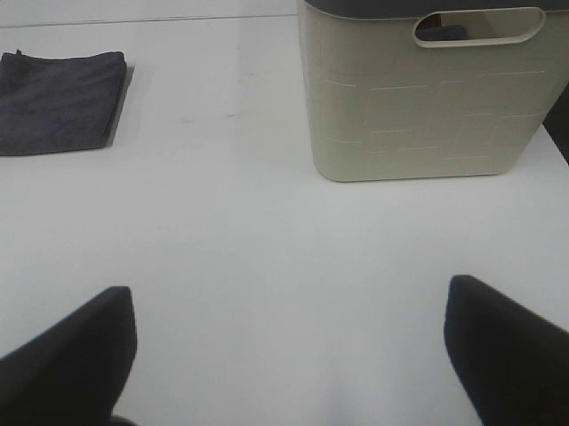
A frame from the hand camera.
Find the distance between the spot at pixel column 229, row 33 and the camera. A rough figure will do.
~67 cm.

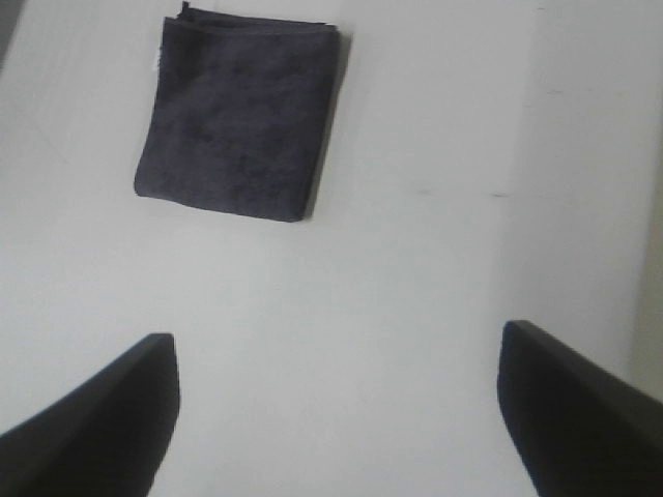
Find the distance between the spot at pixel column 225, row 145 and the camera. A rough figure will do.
~41 cm.

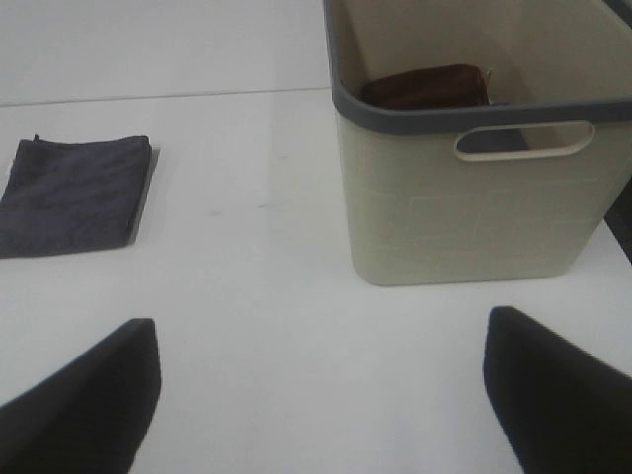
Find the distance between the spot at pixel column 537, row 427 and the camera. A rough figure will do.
~10 cm.

